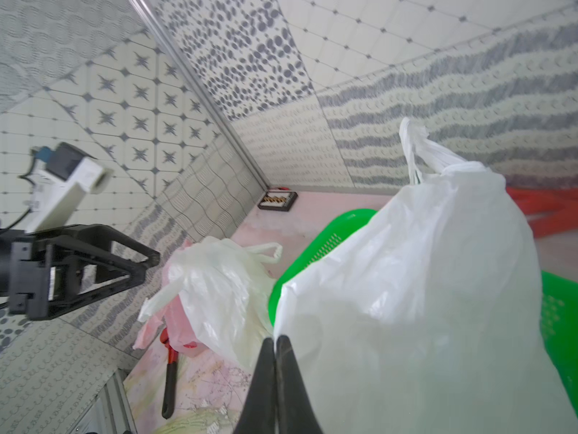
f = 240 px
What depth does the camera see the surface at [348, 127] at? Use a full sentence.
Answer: Looking through the camera, the surface at [348, 127] is about 57.0 centimetres away.
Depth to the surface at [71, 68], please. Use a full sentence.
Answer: The surface at [71, 68] sits 53.7 centimetres from the camera.
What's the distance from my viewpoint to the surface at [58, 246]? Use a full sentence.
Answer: The camera sees the surface at [58, 246] at a depth of 21.3 centimetres.
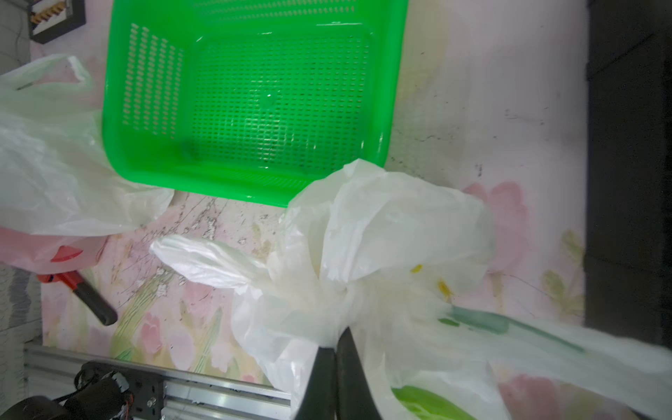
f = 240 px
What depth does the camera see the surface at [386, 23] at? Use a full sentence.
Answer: Looking through the camera, the surface at [386, 23] is about 21.4 centimetres away.
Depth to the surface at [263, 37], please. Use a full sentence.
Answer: The surface at [263, 37] sits 34.9 centimetres from the camera.
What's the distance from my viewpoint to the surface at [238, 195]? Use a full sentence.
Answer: The camera sees the surface at [238, 195] at a depth of 25.1 centimetres.
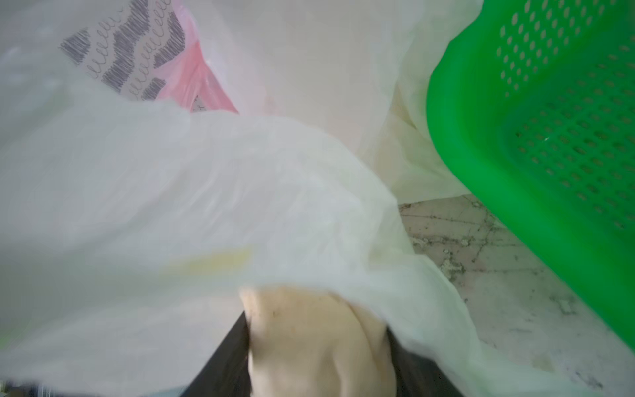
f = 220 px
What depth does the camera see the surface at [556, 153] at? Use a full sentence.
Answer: Looking through the camera, the surface at [556, 153] is about 16.8 centimetres away.
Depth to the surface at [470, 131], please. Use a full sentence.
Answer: The surface at [470, 131] sits 13.9 centimetres from the camera.
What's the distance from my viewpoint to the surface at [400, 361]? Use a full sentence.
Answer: The camera sees the surface at [400, 361] at a depth of 7.3 centimetres.
